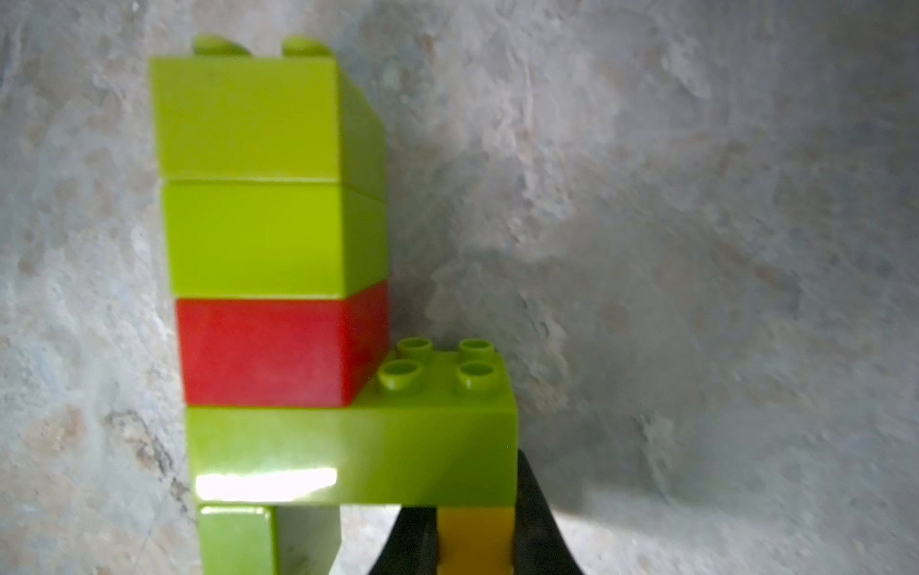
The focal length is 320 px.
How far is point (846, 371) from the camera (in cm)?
8.3
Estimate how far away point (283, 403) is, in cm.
6.5
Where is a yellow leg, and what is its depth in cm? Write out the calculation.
Position in the image: (475, 540)
Edges: (439, 540), (513, 540)
Span in the image = 513 - 439 = 74 px
True span ≈ 1.6 cm
Depth = focal length · true span / span in the image = 320 · 1.6 / 74 = 6.9 cm
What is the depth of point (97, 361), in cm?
11.4
